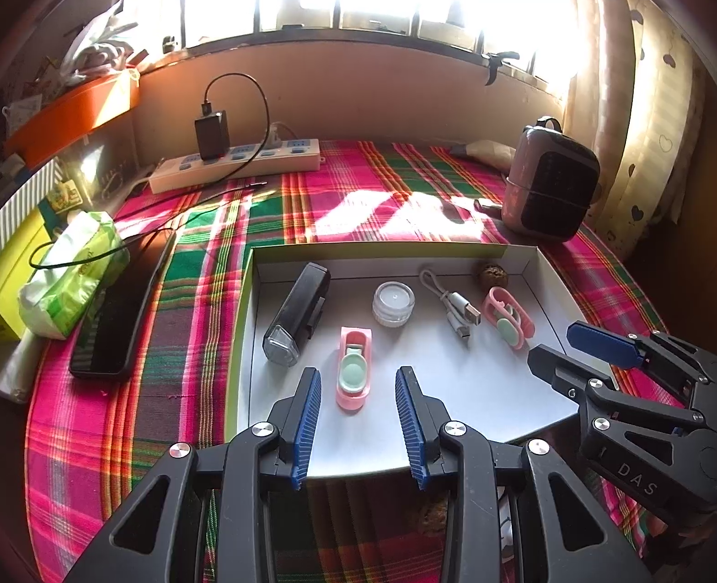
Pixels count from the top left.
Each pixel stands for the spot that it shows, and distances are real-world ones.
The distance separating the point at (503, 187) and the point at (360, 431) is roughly 42 cm.
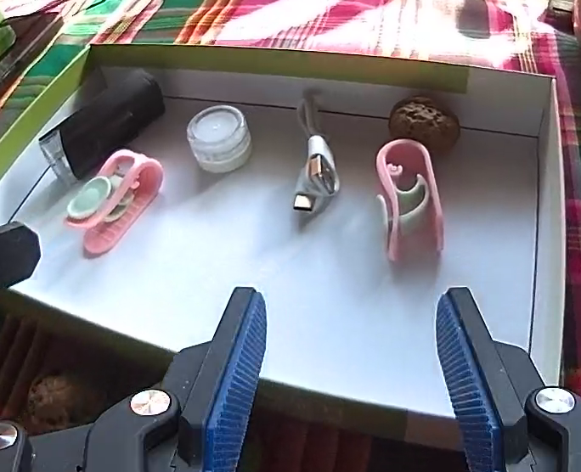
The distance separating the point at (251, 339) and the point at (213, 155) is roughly 13 cm.
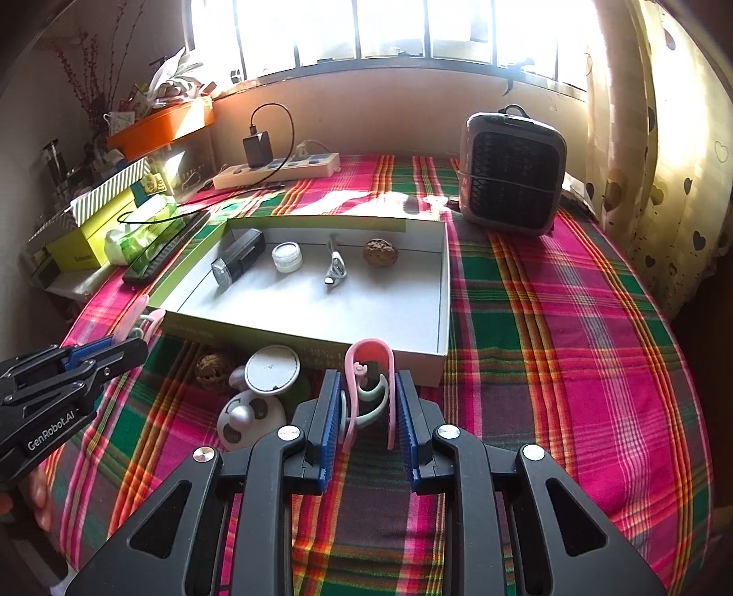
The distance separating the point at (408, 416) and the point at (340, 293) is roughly 16 cm.
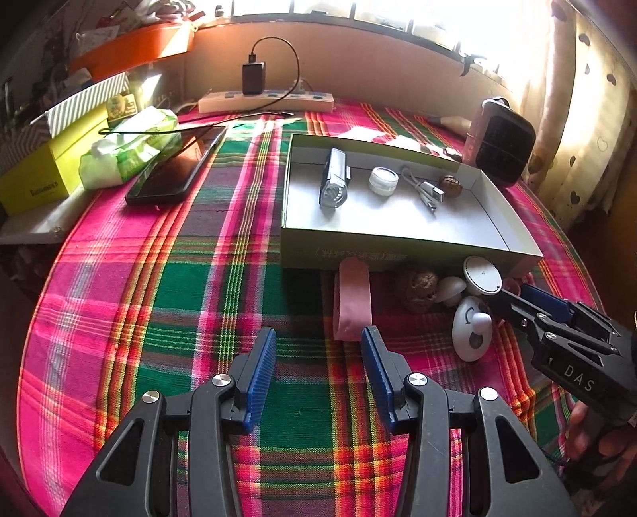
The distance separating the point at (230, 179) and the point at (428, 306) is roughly 21 cm.
